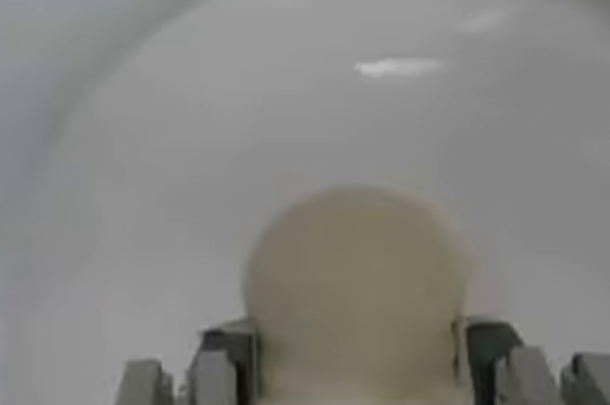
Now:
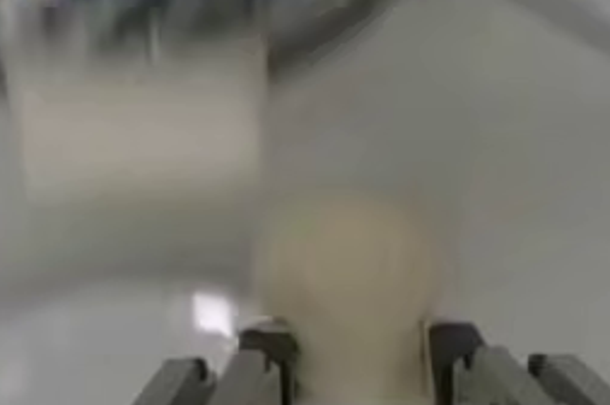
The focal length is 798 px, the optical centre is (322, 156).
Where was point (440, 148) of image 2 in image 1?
out of view
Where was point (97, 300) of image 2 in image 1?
out of view
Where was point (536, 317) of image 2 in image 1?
out of view
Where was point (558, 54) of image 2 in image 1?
out of view
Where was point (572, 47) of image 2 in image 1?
out of view
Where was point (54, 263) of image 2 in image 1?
out of view
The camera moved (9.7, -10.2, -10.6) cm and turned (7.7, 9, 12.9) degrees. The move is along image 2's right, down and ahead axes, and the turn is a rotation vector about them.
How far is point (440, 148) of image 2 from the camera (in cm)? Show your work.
Match in image 1: out of view, so can't triangulate
Depth ≈ 48.3 cm
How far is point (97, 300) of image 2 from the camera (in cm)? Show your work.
Match in image 1: out of view, so can't triangulate
Depth ≈ 43.2 cm
